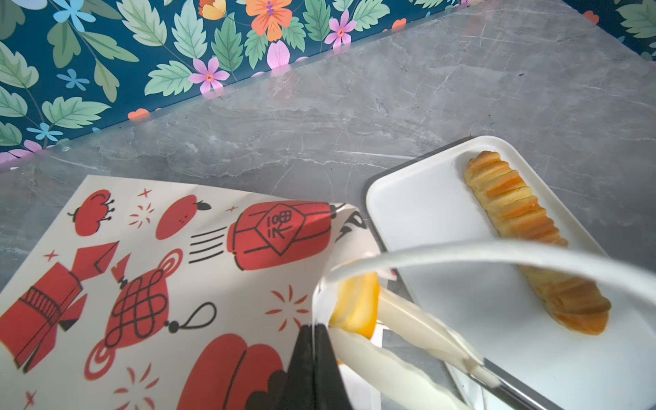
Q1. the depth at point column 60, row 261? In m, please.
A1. About 0.236 m from the camera.

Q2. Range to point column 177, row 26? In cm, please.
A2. About 31.6 cm.

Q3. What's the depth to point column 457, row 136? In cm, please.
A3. Estimated at 33.4 cm.

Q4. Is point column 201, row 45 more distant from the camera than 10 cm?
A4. Yes

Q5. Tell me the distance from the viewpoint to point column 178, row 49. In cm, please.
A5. Roughly 33.7 cm from the viewpoint.

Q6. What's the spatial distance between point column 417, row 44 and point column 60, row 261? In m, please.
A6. 0.578 m or so.

